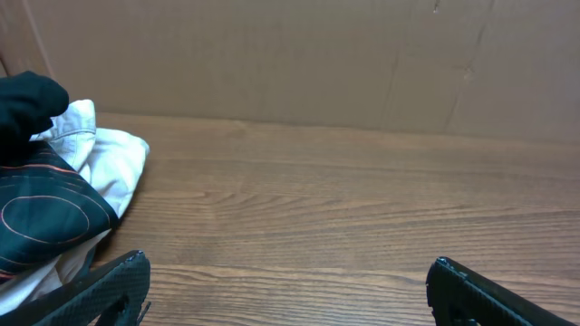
[INFO] the black garment at (x=33, y=96) lateral displacement from the fingertips: Left by 0.209 m
[INFO] the black garment at (x=33, y=96) offset from fingertips along pointing direction: 0.165 m
[INFO] TCP advance needed to reach the cloth at (x=105, y=153): 0.245 m
[INFO] L/R offset from the gripper to the cloth at (x=105, y=153): Left by 0.220 m
[INFO] the black garment at (x=33, y=96) up/down from approach axis (gripper frame): Up by 0.017 m
